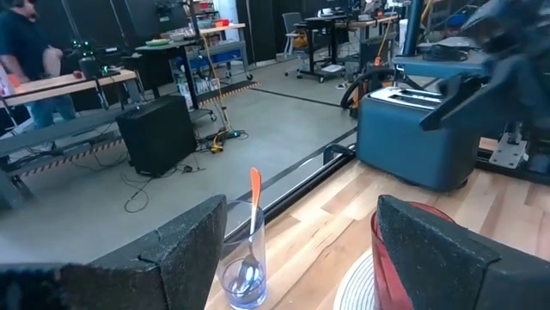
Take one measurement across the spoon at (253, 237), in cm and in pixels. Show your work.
Actual span ~ 16.3 cm
Endpoints: (246, 292), (261, 176)
Span in the image = sqrt((261 - 246)**2 + (292 - 176)**2) = 117 px
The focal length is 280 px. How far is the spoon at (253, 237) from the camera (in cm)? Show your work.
Distance from the camera = focal length * actual span / span in the image = 280 * 16.3 / 117 = 39.0 cm
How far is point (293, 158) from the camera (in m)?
2.56
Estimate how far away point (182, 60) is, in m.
3.17
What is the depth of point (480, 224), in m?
0.51
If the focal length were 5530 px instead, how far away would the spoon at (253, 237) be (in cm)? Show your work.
Distance from the camera = focal length * actual span / span in the image = 5530 * 16.3 / 117 = 770.4 cm
